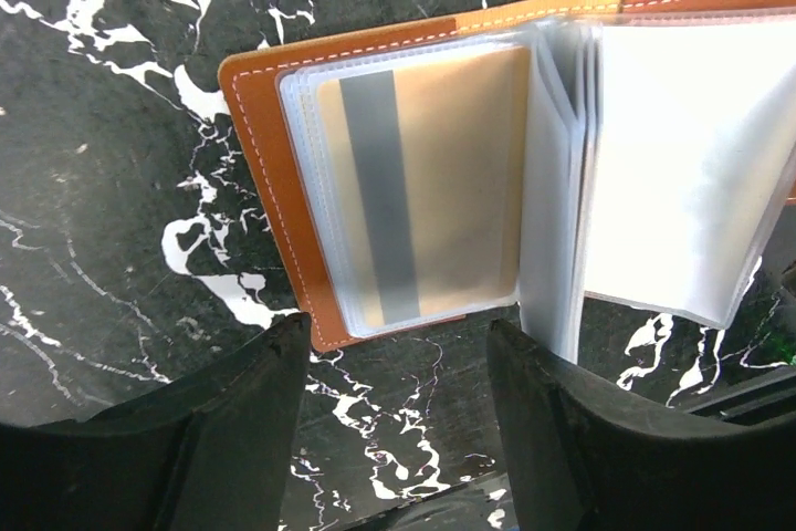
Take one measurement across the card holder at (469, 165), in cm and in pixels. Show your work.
Real size: about 14.3 cm
Opposite edges: (255, 178), (792, 183)
Size in pixels = sqrt((792 - 255)^2 + (183 - 178)^2) = 537 px
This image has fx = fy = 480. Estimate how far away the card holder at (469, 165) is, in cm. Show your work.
Distance from the camera = focal length * real size / size in pixels = 480 * 14.3 / 537 = 12.8 cm
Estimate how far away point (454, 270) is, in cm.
16.5
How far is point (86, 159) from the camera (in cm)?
12.1
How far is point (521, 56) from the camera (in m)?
0.120
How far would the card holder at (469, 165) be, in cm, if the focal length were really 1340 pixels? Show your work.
Distance from the camera = focal length * real size / size in pixels = 1340 * 14.3 / 537 = 35.7 cm
